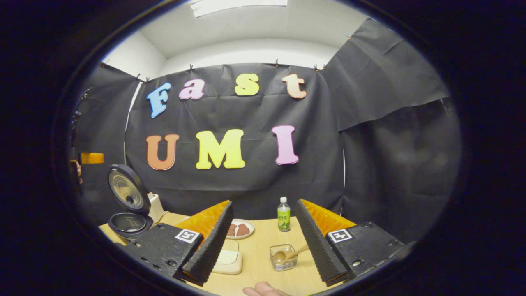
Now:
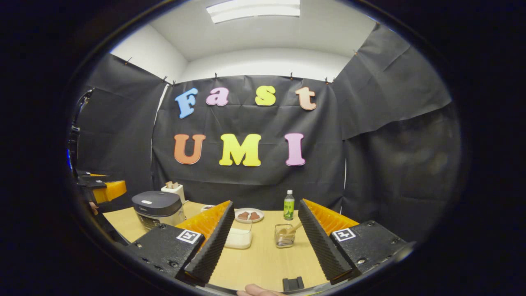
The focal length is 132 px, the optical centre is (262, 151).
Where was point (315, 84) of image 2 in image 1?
[304, 71]
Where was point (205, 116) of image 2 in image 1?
[178, 113]
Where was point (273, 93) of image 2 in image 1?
[255, 82]
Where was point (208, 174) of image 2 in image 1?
[185, 180]
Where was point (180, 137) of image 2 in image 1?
[152, 140]
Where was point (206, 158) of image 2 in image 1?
[181, 162]
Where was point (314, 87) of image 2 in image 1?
[303, 74]
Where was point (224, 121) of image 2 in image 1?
[199, 116]
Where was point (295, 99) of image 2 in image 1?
[282, 87]
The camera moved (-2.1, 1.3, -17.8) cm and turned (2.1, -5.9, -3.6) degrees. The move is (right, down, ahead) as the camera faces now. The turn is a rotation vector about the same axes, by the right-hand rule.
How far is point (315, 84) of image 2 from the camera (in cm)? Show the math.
Same point in image 1: (304, 71)
Lens distortion: too large to triangulate
Estimated depth ≈ 110.7 cm
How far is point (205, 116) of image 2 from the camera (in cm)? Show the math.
Same point in image 1: (178, 113)
Lens distortion: too large to triangulate
Estimated depth ≈ 107.5 cm
